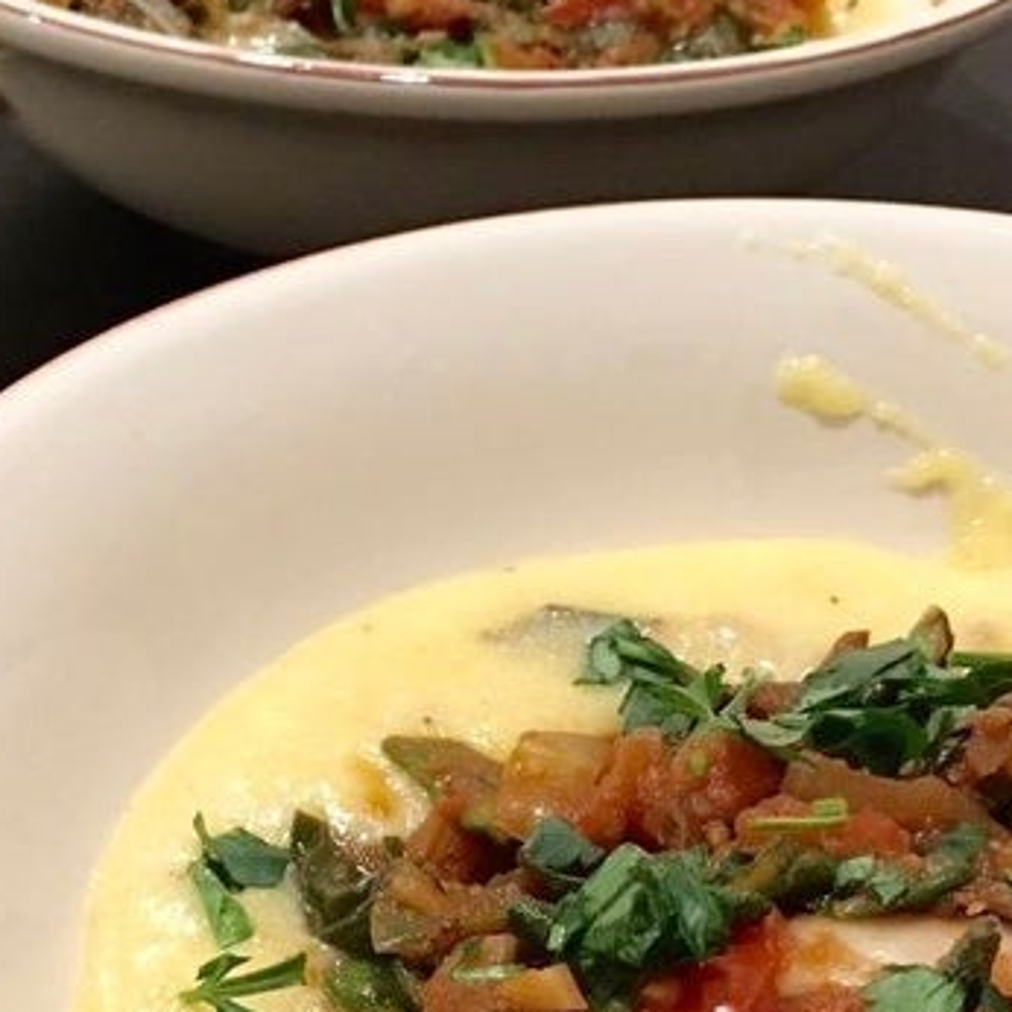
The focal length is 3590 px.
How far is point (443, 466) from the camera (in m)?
0.451
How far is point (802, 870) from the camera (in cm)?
38.5
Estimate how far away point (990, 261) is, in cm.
46.0
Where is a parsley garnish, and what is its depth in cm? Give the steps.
Position in the image: (826, 706)
Endpoints: (586, 677), (1001, 694)
Apparent size = √((1001 - 586)² + (694 - 677)²) = 415 px
Physical size ≈ 4.8 cm
Depth = focal length · physical size / apparent size = 3590 · 4.8 / 415 = 41.5 cm
